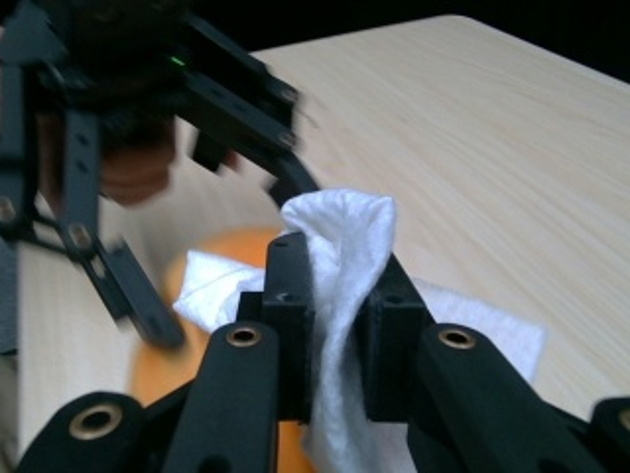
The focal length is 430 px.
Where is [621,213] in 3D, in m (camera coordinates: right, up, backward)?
(0.220, 0.016, -0.326)

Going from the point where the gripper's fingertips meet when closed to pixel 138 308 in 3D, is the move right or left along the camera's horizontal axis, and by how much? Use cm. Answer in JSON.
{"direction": "left", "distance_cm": 5.1}

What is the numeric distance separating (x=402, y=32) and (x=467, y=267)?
42.5 cm

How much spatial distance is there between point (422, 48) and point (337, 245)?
0.53 m

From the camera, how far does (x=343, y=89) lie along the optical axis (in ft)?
1.51

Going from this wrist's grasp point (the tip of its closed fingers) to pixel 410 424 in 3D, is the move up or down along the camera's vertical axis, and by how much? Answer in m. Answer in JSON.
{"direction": "down", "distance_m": 0.025}

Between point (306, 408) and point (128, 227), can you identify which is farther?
point (128, 227)

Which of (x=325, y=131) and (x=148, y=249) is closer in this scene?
(x=148, y=249)

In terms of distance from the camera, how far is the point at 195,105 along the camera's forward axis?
16.3 cm

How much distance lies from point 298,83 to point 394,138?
0.14 m

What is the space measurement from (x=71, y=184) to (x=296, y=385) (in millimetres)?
103

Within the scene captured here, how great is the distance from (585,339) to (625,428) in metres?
0.22

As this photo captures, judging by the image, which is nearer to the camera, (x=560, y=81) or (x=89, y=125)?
(x=89, y=125)

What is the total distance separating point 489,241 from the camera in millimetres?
301

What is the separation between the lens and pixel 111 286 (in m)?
0.13

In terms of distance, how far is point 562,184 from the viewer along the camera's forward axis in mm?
349

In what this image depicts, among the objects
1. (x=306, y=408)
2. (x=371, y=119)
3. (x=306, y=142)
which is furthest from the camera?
(x=371, y=119)

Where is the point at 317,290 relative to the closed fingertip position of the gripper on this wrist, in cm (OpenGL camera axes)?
(0.1, -0.5, 2.3)

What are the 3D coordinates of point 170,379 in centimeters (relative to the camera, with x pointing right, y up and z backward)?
(-3.8, -3.8, -11.0)

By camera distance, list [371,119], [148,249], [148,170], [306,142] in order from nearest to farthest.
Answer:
1. [148,170]
2. [148,249]
3. [306,142]
4. [371,119]

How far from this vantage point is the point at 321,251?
0.09 meters

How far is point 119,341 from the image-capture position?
0.23 metres

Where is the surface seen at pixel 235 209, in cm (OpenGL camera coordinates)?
(-6.0, 2.0, -31.9)

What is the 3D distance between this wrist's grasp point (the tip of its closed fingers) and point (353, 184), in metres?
0.24

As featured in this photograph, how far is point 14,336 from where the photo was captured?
0.95 metres

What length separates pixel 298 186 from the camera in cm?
16.6

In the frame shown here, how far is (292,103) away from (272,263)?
0.11 meters
